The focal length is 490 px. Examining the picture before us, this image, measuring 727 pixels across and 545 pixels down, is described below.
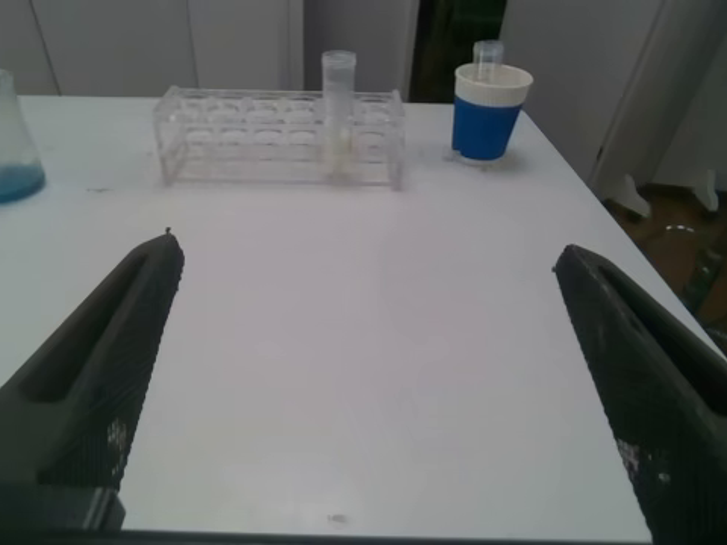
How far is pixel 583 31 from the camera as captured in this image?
1.45 meters

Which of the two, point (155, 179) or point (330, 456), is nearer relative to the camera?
point (330, 456)

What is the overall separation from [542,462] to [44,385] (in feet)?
0.87

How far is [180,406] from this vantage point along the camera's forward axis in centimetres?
28.4

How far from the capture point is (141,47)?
129.6 centimetres

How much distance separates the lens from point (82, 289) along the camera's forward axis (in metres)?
0.35

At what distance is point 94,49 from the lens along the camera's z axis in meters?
1.28

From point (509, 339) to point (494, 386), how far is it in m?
0.04

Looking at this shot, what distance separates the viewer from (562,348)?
1.124 ft

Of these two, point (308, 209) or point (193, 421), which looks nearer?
point (193, 421)

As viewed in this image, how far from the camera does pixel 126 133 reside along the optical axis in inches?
22.55

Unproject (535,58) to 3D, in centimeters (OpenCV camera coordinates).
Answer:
(51.2, -64.2, 151.4)

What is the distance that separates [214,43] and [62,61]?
0.45m

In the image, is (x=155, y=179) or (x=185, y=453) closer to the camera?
(x=185, y=453)

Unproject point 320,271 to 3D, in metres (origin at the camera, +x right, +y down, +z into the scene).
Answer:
(-0.035, -0.001, 0.390)

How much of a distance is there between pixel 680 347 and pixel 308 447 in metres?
0.22

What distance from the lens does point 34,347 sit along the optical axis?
309 mm

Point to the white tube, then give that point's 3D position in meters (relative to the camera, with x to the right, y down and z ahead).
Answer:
(338, 112), at (-0.025, -0.153, 0.472)
